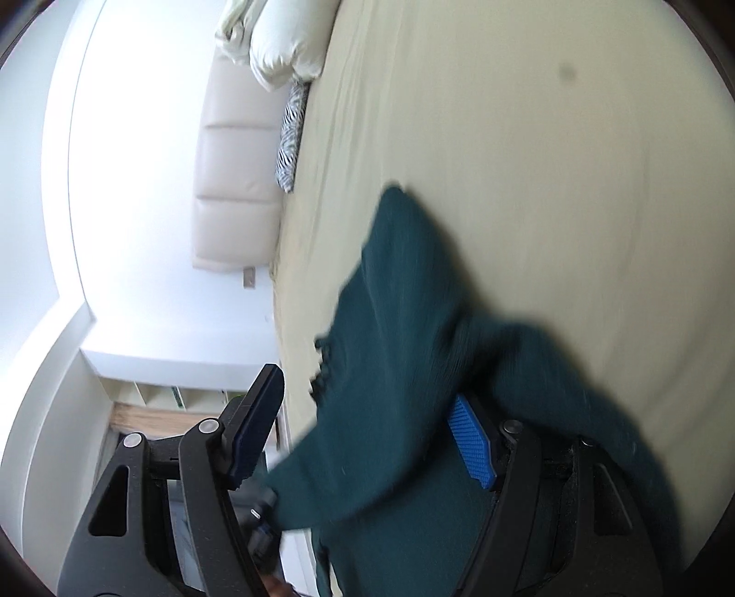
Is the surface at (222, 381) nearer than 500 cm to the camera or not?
yep
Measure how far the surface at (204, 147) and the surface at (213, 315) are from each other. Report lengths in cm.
My estimate is 143.7 cm.
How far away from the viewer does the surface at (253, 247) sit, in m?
2.007 m, roughly.
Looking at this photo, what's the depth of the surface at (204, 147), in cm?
It's about 150.4 cm away.
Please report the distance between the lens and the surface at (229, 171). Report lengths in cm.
Depth: 164.0 cm.
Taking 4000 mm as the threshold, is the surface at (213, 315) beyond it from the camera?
nope
